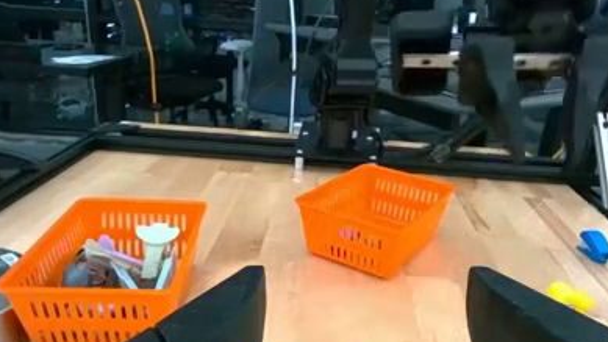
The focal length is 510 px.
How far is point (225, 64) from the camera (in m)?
3.027
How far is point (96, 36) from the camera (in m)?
2.831
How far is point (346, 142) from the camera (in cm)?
75.8
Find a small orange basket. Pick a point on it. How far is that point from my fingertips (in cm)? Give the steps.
Where the fingertips would meet: at (364, 289), depth: about 11.0 cm
Small orange basket: at (74, 317), depth: about 33.2 cm
Forward = object depth - fingertip depth = 33.2 - 11.0 = 22.2 cm
Right of the fingertips: about -17.0 cm
Down from the fingertips: about 5.8 cm
Total distance = sqrt(forward^2 + right^2 + down^2) = sqrt(22.2^2 + (-17.0)^2 + 5.8^2) = 28.6 cm
